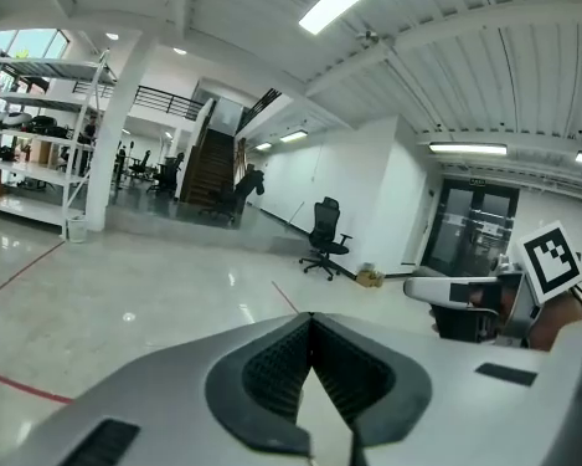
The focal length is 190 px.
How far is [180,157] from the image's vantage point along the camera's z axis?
14.298 ft

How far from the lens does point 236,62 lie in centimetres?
199.9

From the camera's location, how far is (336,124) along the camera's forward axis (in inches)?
144.39

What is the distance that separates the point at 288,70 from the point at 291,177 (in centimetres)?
293.4

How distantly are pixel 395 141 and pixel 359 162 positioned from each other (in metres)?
0.72

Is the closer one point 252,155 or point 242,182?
point 242,182

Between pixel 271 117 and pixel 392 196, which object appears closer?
pixel 392 196

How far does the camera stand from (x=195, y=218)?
2896 millimetres

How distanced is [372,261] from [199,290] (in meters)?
2.59

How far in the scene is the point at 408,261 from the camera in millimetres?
3702

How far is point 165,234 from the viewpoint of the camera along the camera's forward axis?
2370 millimetres

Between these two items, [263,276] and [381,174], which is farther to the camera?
[381,174]

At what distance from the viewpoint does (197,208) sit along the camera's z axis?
3711 millimetres

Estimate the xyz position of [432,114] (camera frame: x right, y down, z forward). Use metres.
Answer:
(2.101, -1.776, 2.069)

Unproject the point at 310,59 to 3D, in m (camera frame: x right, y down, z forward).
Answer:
(0.219, -2.283, 1.901)

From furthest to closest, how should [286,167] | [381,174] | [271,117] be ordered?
1. [286,167]
2. [271,117]
3. [381,174]

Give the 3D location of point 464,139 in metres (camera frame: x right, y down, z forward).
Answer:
(2.665, -1.436, 2.014)

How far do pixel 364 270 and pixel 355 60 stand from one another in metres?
2.92

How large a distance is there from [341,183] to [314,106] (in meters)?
1.46

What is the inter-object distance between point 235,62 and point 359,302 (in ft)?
11.71

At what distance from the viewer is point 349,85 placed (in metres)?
2.18

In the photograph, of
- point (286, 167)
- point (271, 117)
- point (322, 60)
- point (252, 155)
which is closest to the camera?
point (322, 60)

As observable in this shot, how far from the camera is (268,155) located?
6746mm
